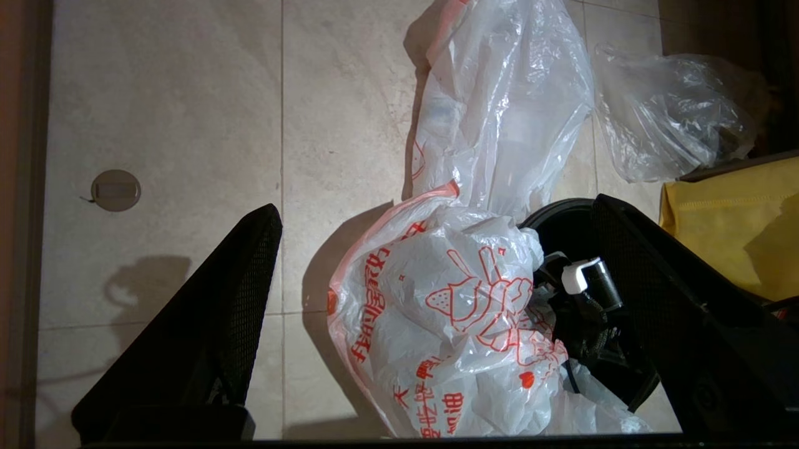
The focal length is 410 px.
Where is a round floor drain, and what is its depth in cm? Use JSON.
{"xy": [115, 186], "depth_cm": 55.4}
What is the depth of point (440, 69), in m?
0.634
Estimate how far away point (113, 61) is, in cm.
56.6
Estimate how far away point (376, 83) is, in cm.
68.8
